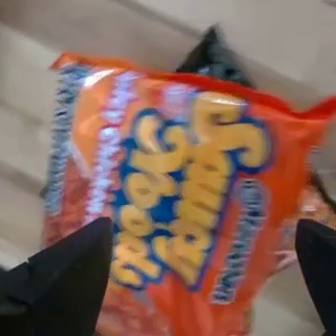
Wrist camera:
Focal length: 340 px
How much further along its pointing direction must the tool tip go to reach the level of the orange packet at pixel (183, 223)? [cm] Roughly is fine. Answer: I'd say 2 cm.
